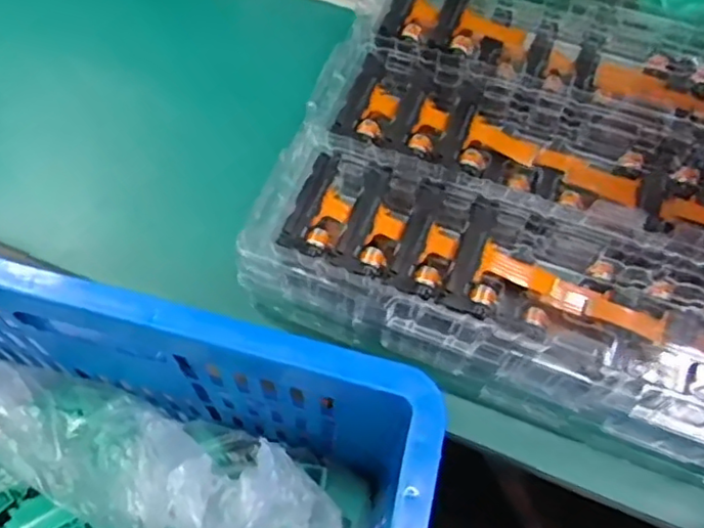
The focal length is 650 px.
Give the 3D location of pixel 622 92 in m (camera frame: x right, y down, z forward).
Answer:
(0.184, -0.117, 0.456)

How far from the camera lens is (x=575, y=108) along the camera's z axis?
0.424m

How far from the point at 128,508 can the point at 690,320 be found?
0.383 metres

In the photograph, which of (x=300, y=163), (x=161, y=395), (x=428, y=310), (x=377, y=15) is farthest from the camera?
(x=161, y=395)

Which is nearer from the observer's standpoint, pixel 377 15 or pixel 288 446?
pixel 377 15

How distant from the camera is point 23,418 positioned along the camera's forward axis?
49.6 centimetres

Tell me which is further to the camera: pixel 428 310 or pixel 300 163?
pixel 300 163

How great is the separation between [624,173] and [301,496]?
318 mm

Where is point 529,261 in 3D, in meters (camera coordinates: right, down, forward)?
(0.106, -0.001, 0.395)

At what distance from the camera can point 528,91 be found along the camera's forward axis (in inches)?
16.81

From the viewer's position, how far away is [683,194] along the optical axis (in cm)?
41.7

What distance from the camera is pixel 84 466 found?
47.3 centimetres

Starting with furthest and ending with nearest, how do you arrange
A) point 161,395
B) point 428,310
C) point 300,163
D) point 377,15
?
point 161,395, point 377,15, point 300,163, point 428,310

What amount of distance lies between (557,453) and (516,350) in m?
0.098

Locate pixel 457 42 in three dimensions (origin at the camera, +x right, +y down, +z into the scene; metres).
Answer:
(0.070, -0.148, 0.439)

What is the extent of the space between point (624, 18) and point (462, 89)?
13.1cm

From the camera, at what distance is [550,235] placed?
0.393 meters

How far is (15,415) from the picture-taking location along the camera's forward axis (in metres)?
0.496

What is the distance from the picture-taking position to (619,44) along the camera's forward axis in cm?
46.2

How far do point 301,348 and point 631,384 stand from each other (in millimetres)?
185

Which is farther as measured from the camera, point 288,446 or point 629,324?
point 288,446

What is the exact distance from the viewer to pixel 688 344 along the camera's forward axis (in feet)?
1.226

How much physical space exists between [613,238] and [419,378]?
0.462 feet
